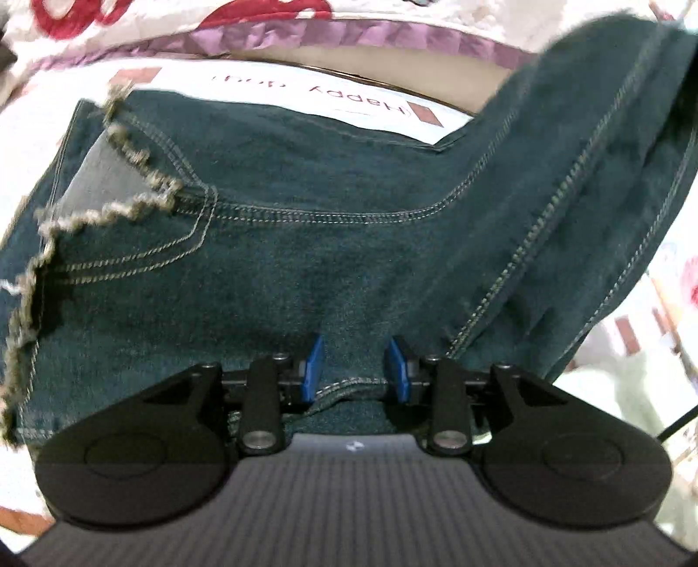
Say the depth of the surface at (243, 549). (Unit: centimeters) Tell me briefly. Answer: The depth of the surface at (243, 549) is 3.4 centimeters.
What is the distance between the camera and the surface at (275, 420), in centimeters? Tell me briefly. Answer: From where the picture was taken, the surface at (275, 420) is about 7.1 centimeters away.
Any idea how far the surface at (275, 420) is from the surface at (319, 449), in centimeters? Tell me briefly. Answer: A string stretched from the surface at (275, 420) to the surface at (319, 449) would measure 1.5 centimeters.
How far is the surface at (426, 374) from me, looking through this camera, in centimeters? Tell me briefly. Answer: The surface at (426, 374) sits 10.5 centimeters from the camera.
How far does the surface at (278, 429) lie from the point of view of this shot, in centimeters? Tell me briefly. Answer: From the viewpoint of this photo, the surface at (278, 429) is 6.8 centimeters away.
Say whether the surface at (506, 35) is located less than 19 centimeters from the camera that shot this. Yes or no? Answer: no
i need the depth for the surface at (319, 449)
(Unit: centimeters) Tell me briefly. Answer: From the viewpoint of this photo, the surface at (319, 449) is 6.2 centimeters away.
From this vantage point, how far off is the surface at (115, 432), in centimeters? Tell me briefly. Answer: The range from the camera to the surface at (115, 432) is 5.5 centimeters.
